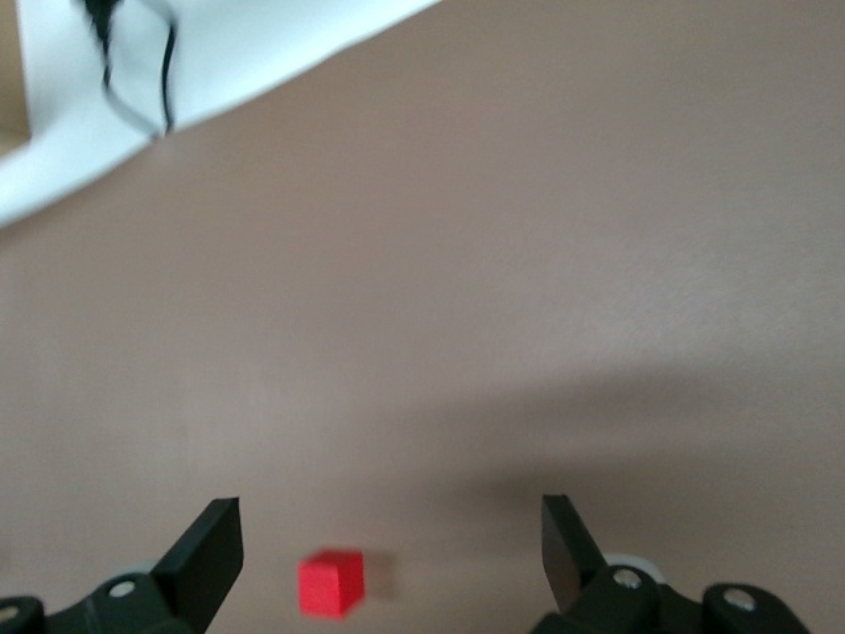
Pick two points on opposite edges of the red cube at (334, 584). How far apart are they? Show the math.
Actual size: about 4.9 cm
Opposite edges: (297, 584), (365, 584)
Size in the image = 365 - 297 = 68 px
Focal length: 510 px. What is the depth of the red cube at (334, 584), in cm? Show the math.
Distance = focal length * actual size / size in the image = 510 * 4.9 / 68 = 36.8 cm
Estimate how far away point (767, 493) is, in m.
0.288
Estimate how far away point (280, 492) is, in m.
0.416
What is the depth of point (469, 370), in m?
0.360
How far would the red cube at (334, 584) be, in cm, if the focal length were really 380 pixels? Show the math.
Distance = focal length * actual size / size in the image = 380 * 4.9 / 68 = 27.4 cm
